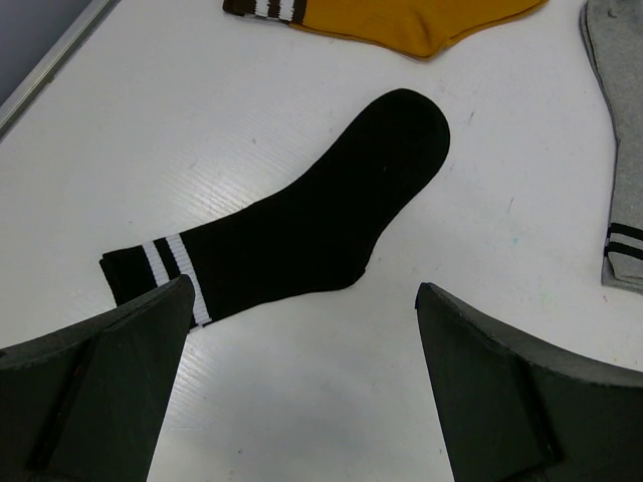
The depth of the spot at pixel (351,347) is 31.5 cm.
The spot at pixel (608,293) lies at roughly 36.0 cm from the camera.
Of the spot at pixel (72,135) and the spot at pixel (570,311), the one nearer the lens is the spot at pixel (72,135).
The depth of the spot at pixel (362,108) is 33.9 cm.
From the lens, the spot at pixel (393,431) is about 31.3 cm away.
